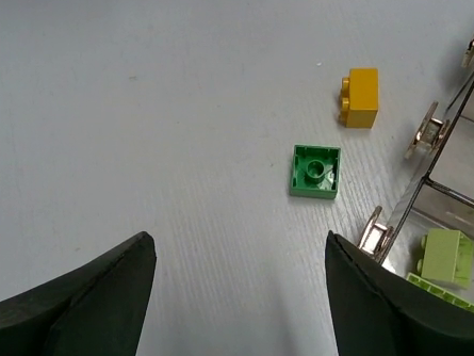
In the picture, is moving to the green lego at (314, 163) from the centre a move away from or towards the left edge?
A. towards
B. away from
B
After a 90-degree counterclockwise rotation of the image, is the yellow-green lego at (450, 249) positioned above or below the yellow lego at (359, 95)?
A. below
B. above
B
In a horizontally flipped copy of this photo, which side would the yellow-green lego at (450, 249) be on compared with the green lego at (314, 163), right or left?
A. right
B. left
B
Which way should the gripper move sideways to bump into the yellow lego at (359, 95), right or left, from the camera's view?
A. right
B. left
A
